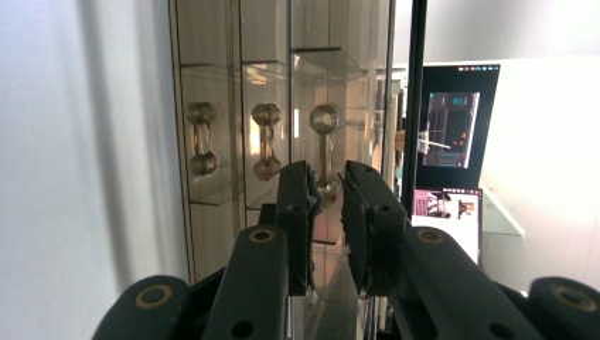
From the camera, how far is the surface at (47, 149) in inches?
4.1
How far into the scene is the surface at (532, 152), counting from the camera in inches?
81.3
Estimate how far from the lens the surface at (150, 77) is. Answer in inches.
5.6
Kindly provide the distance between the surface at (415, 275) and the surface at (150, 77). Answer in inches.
5.4
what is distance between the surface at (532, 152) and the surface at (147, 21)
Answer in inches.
99.7
